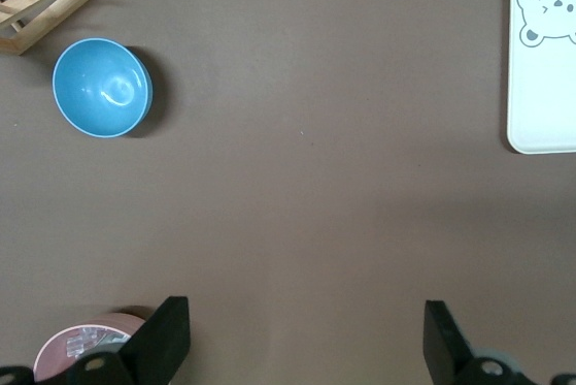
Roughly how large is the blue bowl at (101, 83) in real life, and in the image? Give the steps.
Real size ≈ 13.5 cm
Edges: (68, 121), (133, 55)
Apparent size = sqrt((133 - 68)^2 + (121 - 55)^2) = 93 px
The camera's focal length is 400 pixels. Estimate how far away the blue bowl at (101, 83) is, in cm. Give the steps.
Distance from the camera = focal length * real size / apparent size = 400 * 13.5 / 93 = 58.1 cm
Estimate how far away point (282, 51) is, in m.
0.586
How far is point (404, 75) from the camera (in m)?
0.587
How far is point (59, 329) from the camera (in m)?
0.672
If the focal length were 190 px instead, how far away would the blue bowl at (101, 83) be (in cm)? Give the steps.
Distance from the camera = focal length * real size / apparent size = 190 * 13.5 / 93 = 27.6 cm
